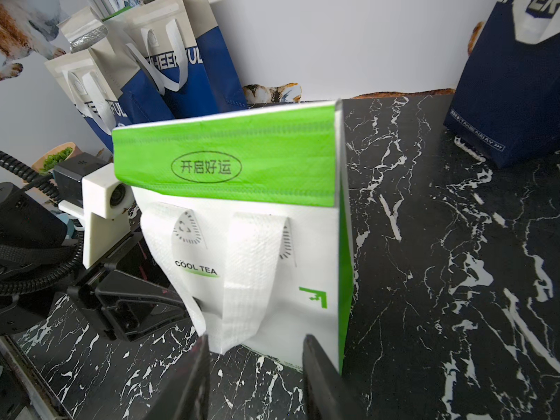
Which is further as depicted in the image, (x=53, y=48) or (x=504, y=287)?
(x=53, y=48)

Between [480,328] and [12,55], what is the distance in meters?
0.97

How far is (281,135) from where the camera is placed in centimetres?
9.2

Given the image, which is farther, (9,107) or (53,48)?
(53,48)

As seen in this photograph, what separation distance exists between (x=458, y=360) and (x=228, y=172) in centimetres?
28.8

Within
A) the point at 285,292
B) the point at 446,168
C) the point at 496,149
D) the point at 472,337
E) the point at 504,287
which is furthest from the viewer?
the point at 446,168

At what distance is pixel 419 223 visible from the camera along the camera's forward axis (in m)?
0.34

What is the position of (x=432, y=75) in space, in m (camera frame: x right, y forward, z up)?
(0.299, 0.503, 0.249)

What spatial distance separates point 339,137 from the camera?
0.284 ft

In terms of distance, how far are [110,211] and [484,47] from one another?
469 millimetres

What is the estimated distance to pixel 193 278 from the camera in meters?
0.15

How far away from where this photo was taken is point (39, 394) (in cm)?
31.2

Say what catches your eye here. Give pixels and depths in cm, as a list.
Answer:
- hanging handles [243, 277]: 12.1 cm

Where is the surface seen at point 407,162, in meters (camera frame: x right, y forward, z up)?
(0.207, 0.410, 0.072)

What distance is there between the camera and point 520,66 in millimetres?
300

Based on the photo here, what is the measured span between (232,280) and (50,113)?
781mm

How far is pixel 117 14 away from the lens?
52.2 cm

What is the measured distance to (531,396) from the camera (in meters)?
0.23
